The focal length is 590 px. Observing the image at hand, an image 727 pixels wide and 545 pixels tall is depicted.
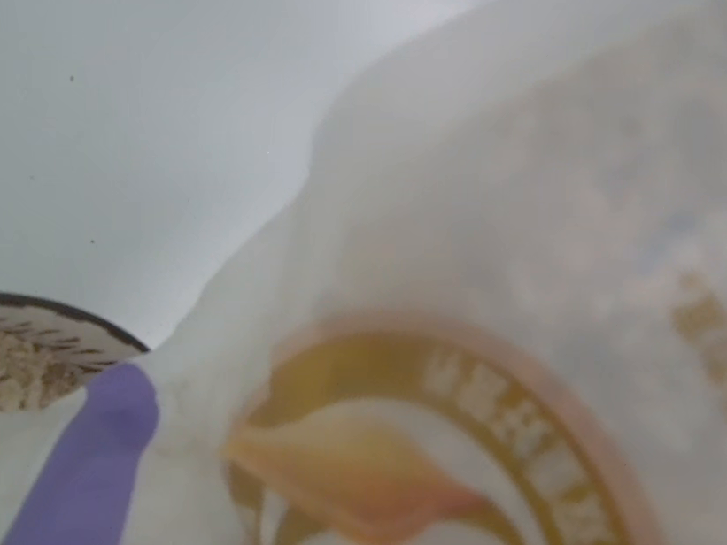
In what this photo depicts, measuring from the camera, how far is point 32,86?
13.9 cm

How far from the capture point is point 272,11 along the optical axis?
0.193 meters

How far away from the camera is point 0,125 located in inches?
5.29

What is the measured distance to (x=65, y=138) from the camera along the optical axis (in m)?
0.147

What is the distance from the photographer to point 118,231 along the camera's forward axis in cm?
16.4

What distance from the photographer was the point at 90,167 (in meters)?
0.154

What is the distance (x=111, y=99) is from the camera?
0.509 ft

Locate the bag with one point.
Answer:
(657,394)

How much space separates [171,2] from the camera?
6.45 inches
